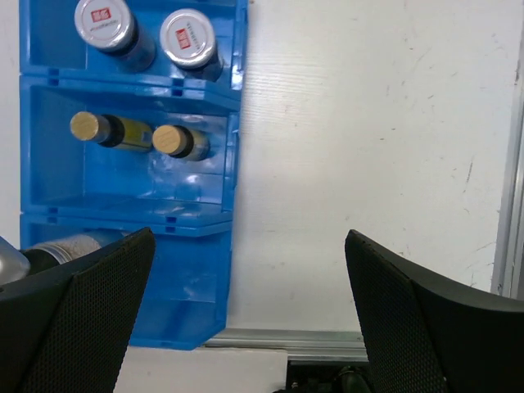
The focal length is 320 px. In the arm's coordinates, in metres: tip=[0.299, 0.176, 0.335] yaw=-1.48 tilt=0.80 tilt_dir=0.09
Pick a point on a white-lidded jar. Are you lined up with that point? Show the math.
White-lidded jar: at (188, 38)
Where the gripper would land if lowered straight down: (258, 192)
Gap right in the picture ≈ -0.076 m
Gap up in the picture ≈ 0.177 m
Picture right, in the arm's axes = (cos(yaw), sin(yaw)) = (cos(-1.48), sin(-1.48)) = (0.091, -0.996)
Picture up, in the arm's axes = (-sin(yaw), cos(yaw)) = (0.996, 0.091)
Move = gap right × picture right + gap up × picture up = -0.076 × (0.091, -0.996) + 0.177 × (0.996, 0.091) = (0.169, 0.092) m
Goal = tip + move = (0.299, 0.176) + (0.169, 0.092) = (0.468, 0.268) m
Distance to move = √(0.169² + 0.092²) = 0.192 m
Lined up (within 0.02 m)? 0.192 ≥ 0.02, so no
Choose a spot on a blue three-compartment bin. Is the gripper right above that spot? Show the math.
Blue three-compartment bin: at (80, 187)
Where the gripper would land if lowered straight down: (258, 192)
Gap right in the picture ≈ -0.254 m
Gap up in the picture ≈ 0.007 m
Picture right, in the arm's axes = (cos(yaw), sin(yaw)) = (cos(-1.48), sin(-1.48)) = (0.091, -0.996)
Picture up, in the arm's axes = (-sin(yaw), cos(yaw)) = (0.996, 0.091)
Move = gap right × picture right + gap up × picture up = -0.254 × (0.091, -0.996) + 0.007 × (0.996, 0.091) = (-0.016, 0.254) m
Goal = tip + move = (0.299, 0.176) + (-0.016, 0.254) = (0.283, 0.430) m
Distance to move = √((-0.016)² + 0.254²) = 0.255 m
Lined up (within 0.02 m)? 0.255 ≥ 0.02, so no
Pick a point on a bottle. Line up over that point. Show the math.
Bottle: at (111, 131)
Where the gripper would land if lowered straight down: (258, 192)
Gap right in the picture ≈ -0.151 m
Gap up in the picture ≈ 0.072 m
Picture right, in the arm's axes = (cos(yaw), sin(yaw)) = (cos(-1.48), sin(-1.48)) = (0.091, -0.996)
Picture up, in the arm's axes = (-sin(yaw), cos(yaw)) = (0.996, 0.091)
Move = gap right × picture right + gap up × picture up = -0.151 × (0.091, -0.996) + 0.072 × (0.996, 0.091) = (0.058, 0.157) m
Goal = tip + move = (0.299, 0.176) + (0.058, 0.157) = (0.357, 0.333) m
Distance to move = √(0.058² + 0.157²) = 0.167 m
Lined up before moving (within 0.02 m)? 0.167 ≥ 0.02, so no
